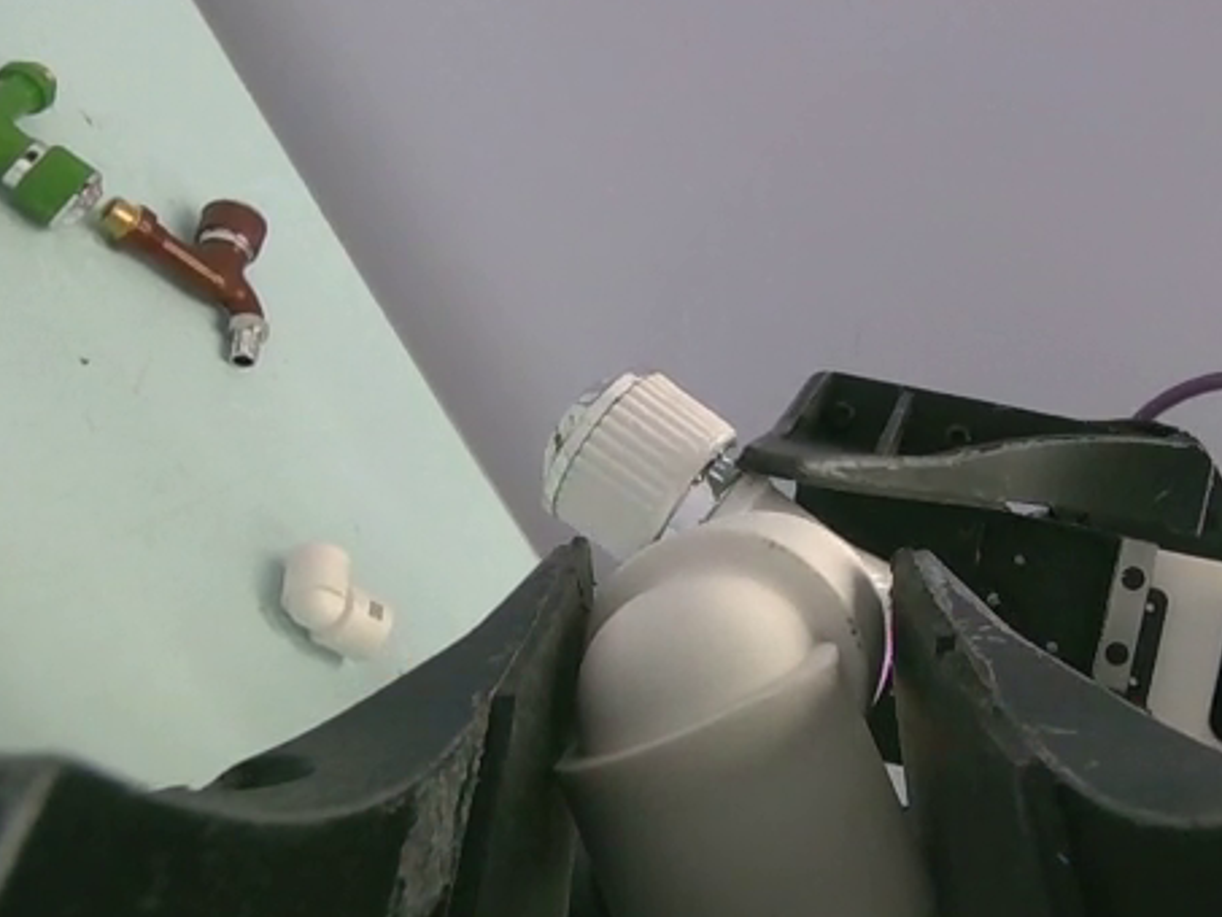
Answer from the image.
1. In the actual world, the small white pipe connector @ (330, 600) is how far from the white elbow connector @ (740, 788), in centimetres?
approximately 52.1 cm
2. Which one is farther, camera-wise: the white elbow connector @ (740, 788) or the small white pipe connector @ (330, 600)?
the small white pipe connector
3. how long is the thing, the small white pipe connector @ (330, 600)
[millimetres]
approximately 72 mm
